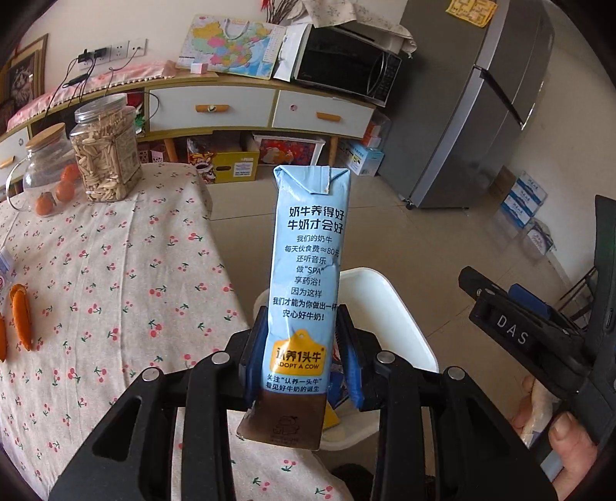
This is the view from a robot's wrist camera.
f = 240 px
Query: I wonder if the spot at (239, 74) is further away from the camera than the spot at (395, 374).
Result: Yes
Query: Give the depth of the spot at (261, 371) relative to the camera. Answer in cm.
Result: 8.2
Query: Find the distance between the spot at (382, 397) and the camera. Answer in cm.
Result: 6.2
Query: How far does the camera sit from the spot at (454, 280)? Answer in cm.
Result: 85.0
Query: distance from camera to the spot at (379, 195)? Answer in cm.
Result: 113.0
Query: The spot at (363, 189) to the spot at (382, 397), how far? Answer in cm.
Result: 116.4
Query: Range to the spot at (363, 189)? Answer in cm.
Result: 112.8
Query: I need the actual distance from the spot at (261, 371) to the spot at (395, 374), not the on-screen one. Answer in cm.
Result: 4.9
